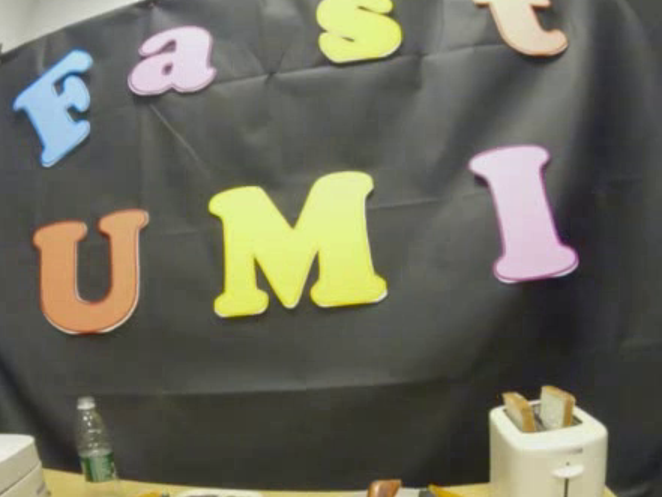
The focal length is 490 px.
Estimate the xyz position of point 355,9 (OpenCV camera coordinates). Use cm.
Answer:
(7.5, -69.9, 110.2)

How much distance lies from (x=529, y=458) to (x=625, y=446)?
19.87 inches

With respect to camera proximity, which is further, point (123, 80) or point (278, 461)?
point (123, 80)

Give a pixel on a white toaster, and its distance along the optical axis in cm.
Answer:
[548, 467], 45.7 cm

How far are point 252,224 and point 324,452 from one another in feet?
1.794

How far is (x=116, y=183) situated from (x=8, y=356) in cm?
55.7

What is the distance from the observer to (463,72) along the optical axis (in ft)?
3.281

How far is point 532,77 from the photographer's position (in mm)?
969

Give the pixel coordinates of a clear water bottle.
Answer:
[96, 455]

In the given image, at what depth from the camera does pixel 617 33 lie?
0.943 metres

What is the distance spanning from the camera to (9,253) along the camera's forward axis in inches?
41.04

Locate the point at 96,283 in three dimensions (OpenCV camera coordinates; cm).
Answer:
(-52.9, 7.7, 100.1)

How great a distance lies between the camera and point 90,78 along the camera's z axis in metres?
1.155

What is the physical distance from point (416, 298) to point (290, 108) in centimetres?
55.2

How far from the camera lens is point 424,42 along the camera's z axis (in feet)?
3.428

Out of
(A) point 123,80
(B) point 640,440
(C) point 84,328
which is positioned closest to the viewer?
(B) point 640,440

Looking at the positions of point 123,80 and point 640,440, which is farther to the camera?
point 123,80

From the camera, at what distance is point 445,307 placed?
0.883m

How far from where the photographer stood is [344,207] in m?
0.976
